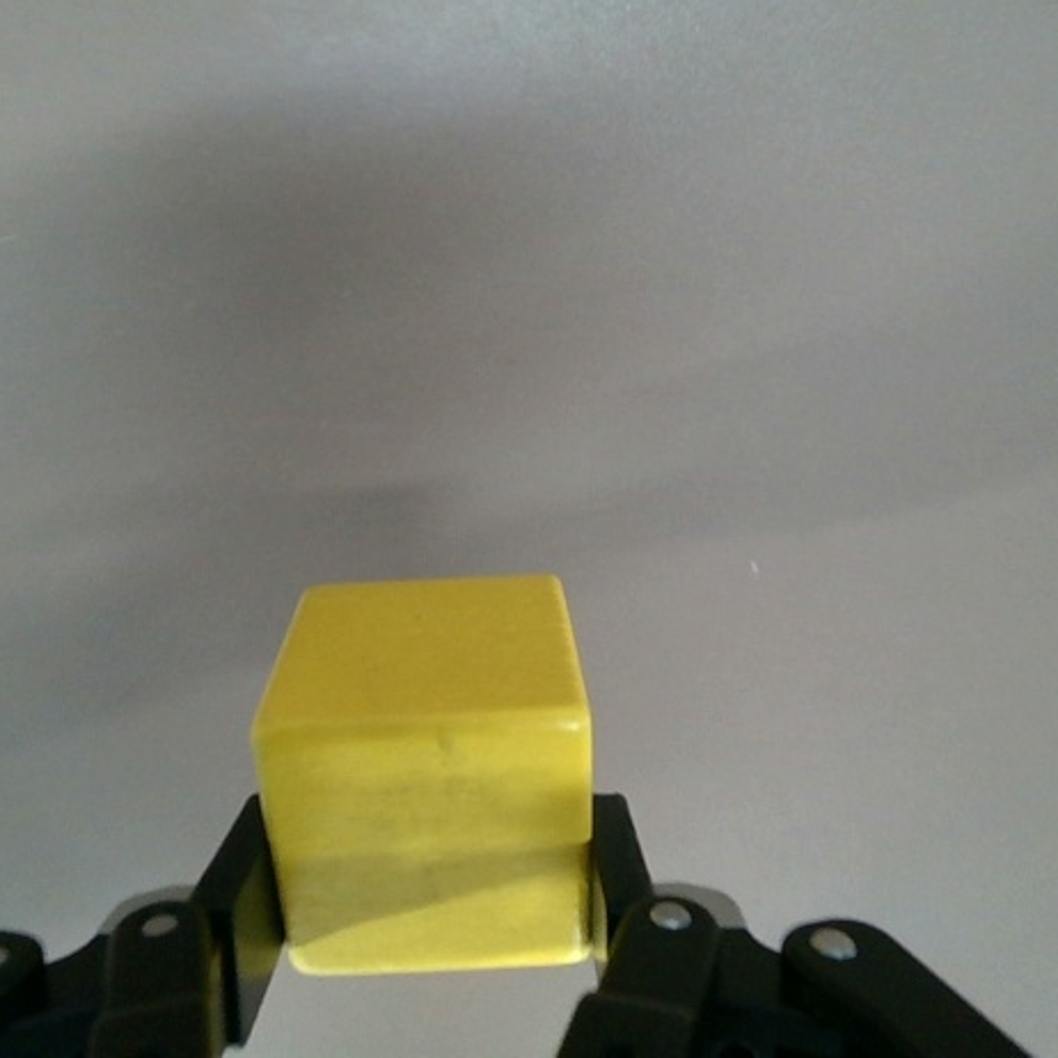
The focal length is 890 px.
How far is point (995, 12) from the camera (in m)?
0.210
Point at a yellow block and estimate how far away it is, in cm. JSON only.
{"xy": [422, 736], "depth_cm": 12.5}
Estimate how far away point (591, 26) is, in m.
0.208
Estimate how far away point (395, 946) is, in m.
0.138
